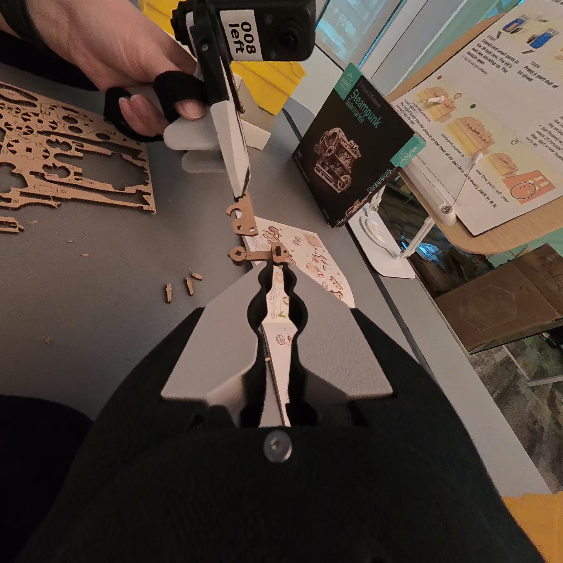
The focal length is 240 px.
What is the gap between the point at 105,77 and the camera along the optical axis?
198mm

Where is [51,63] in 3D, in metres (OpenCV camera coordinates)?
(-0.229, -0.217, 0.235)

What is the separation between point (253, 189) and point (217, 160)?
5.61 inches

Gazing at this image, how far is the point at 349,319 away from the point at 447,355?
16.64 inches

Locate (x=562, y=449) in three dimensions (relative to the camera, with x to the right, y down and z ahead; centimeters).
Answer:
(270.6, 162.0, 227.2)

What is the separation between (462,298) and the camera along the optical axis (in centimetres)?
229.7

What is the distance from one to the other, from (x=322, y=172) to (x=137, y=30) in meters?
0.309

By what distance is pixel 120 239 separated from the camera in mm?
195

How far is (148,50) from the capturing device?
0.569ft

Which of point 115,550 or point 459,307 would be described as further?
point 459,307

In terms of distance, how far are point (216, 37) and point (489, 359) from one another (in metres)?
3.364

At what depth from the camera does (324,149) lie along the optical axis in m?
0.418

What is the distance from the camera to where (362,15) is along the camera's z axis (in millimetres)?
2383

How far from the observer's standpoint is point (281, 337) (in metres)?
0.229

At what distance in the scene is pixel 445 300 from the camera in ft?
7.913

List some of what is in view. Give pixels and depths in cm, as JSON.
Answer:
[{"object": "flat bracket-shaped wooden plate", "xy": [243, 218], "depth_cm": 18.1}, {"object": "matte grey table", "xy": [91, 320], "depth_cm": 15.5}]

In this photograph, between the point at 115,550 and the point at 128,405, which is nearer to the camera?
the point at 115,550

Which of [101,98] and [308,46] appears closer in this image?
[308,46]
